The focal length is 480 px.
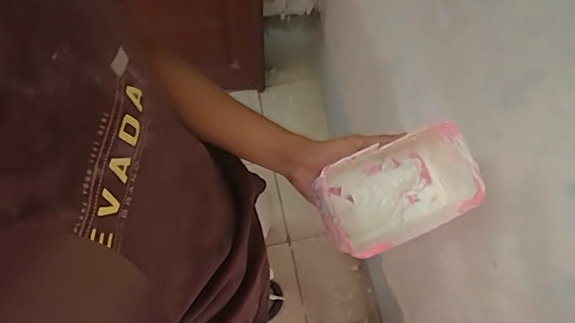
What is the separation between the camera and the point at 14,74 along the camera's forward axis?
0.747 ft

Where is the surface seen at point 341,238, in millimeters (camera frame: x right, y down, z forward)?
(59, 84, 523)

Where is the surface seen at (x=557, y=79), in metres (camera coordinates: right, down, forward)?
(0.287, -0.087, 0.509)

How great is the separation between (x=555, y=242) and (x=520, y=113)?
0.159 metres

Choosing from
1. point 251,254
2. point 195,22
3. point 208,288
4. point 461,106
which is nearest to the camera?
point 208,288

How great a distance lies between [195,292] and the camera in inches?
16.88

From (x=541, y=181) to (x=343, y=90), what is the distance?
910mm

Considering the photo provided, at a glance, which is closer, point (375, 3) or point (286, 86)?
point (375, 3)

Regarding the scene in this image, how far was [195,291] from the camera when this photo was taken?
1.404 ft

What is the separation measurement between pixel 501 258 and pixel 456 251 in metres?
0.118

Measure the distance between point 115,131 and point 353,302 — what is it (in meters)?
1.385

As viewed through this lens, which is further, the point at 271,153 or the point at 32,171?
the point at 271,153

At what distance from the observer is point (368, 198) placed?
59.6 cm

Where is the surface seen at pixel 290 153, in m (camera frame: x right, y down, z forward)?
(0.003, -0.010, 0.591)

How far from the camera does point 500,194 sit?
0.668 metres

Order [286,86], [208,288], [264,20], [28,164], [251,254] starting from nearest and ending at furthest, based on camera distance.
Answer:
[28,164], [208,288], [251,254], [264,20], [286,86]

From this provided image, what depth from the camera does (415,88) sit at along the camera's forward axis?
87.2 cm

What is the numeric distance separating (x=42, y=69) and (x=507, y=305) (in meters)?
0.709

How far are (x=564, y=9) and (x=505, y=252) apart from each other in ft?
1.124

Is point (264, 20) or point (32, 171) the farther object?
point (264, 20)

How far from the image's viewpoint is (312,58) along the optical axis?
5.697 ft

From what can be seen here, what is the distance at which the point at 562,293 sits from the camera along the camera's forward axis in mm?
571

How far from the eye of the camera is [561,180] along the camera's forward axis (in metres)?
0.531
